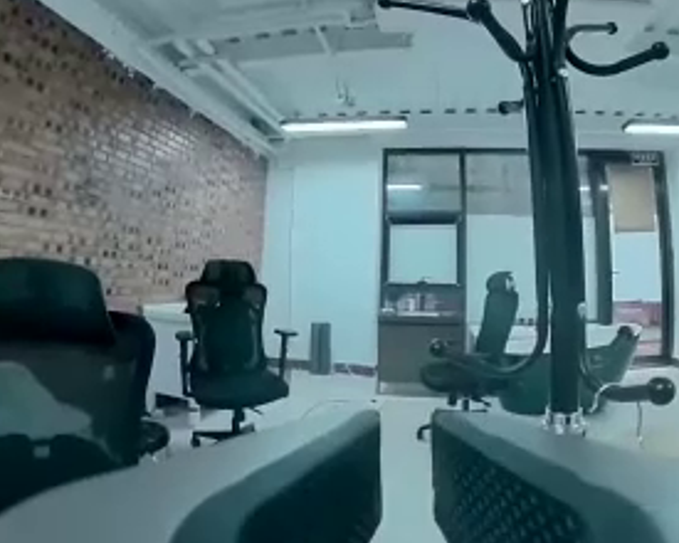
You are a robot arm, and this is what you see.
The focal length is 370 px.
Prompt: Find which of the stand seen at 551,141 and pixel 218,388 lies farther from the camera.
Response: pixel 218,388

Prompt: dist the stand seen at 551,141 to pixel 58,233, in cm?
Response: 419.5 cm

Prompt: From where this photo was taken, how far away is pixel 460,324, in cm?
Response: 527.8 cm

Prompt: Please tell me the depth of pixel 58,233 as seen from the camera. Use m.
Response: 3.336 m

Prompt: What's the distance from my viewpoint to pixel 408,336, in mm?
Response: 5649 mm

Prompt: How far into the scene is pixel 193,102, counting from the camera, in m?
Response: 5.057 m

